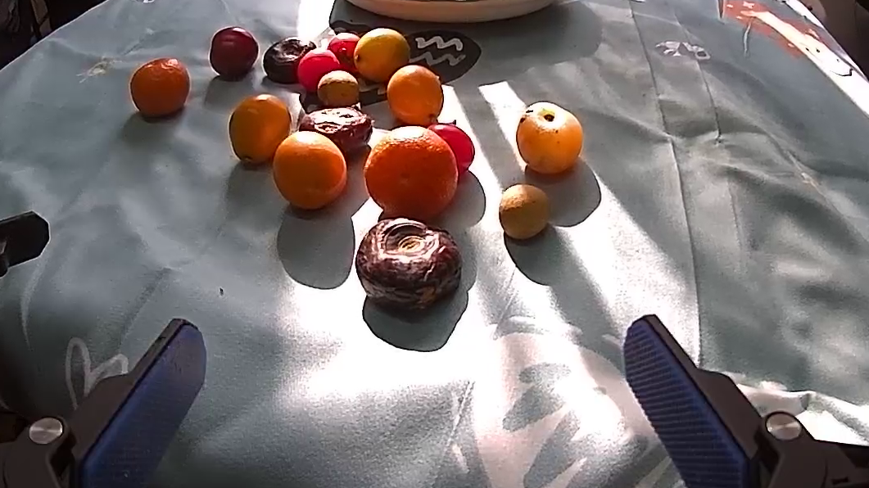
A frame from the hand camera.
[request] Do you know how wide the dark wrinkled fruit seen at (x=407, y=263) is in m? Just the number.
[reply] 0.044
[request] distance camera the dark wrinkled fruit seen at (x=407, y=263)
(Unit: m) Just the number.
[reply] 0.200
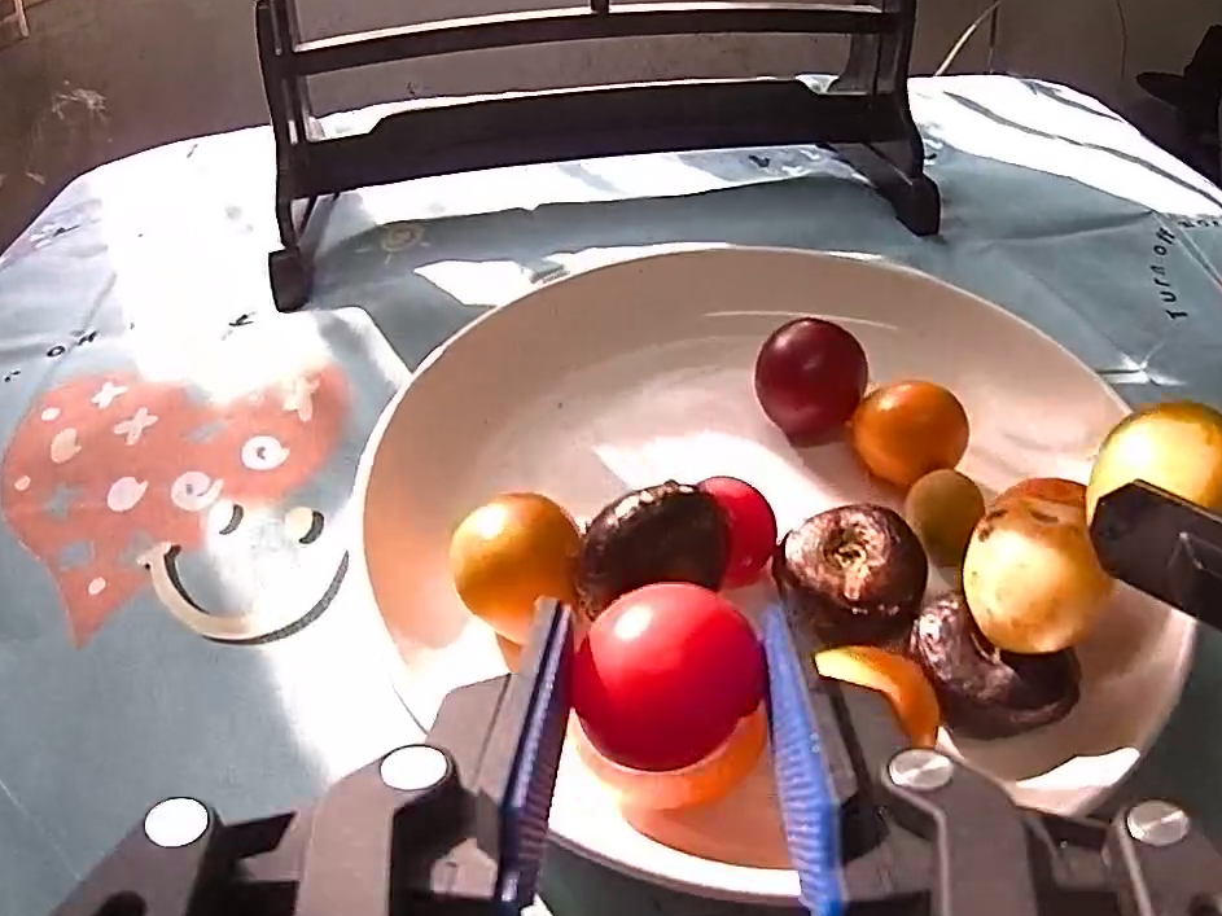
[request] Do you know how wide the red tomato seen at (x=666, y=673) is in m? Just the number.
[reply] 0.029
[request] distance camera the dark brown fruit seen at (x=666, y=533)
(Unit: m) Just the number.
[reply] 0.188
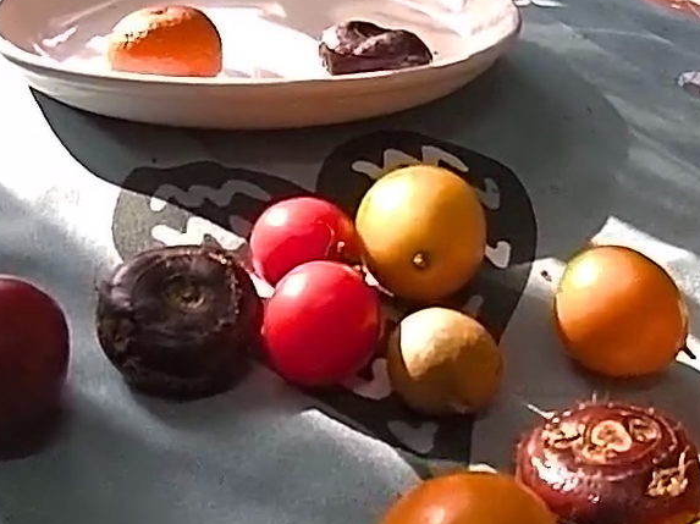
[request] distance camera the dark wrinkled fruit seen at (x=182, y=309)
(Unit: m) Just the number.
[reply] 0.184
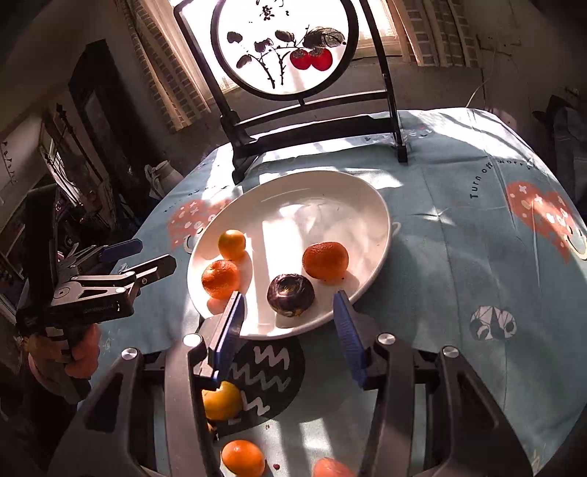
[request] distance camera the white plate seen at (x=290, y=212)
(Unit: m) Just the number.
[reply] 0.326
